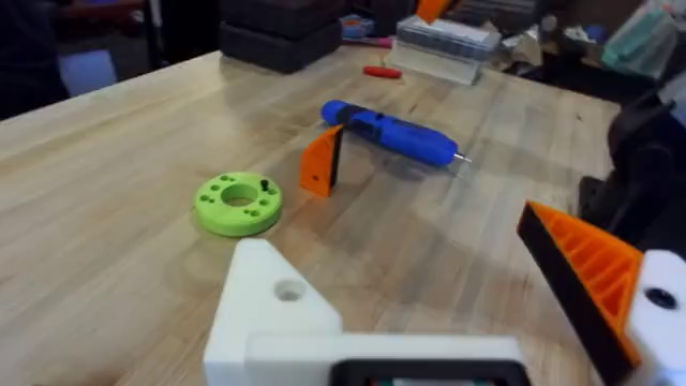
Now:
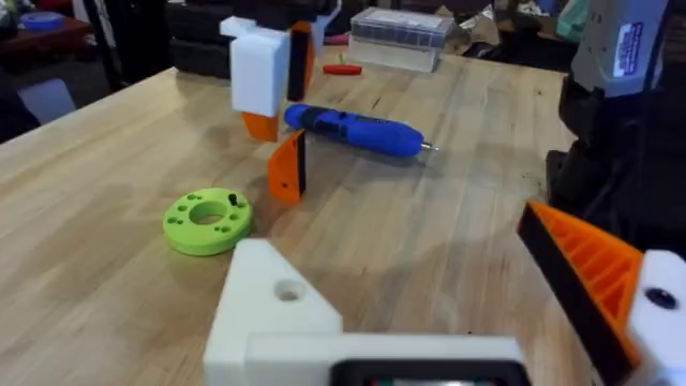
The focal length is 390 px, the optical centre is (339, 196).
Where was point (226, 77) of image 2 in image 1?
[268, 66]
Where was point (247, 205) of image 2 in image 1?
[277, 192]
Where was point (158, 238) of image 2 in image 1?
[189, 214]
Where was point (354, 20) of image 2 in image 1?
[400, 25]
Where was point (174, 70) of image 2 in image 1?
[219, 53]
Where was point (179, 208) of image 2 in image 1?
[212, 187]
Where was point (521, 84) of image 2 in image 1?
[561, 106]
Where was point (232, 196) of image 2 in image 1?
[264, 182]
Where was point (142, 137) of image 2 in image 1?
[181, 115]
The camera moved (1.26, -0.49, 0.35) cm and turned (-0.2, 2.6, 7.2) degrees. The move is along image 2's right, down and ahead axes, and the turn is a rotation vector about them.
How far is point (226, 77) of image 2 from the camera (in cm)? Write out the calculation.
In image 1: (268, 66)
Lens distortion: small
With the camera's turn undone = (268, 66) rotated by (0.2, -2.6, -7.2) degrees = (233, 74)
Parallax in x = 233 - 226 = 7 px, too small to triangulate
Depth ≈ 73.2 cm
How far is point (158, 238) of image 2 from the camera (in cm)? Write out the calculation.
In image 1: (189, 214)
Lens distortion: small
With the camera's turn undone = (189, 214) rotated by (0.2, -2.6, -7.2) degrees = (172, 233)
Parallax in x = 172 - 158 = 14 px
Pixels from centre = 172 - 339 = -167 px
Depth = (focal length × move right - pixels from centre × move ahead) / parallax = (390 × 1.26 - (-167) × 0.35) / 14 = (491.4 - (-58.45)) / 14 = 549.85 / 14 = 39.3 cm
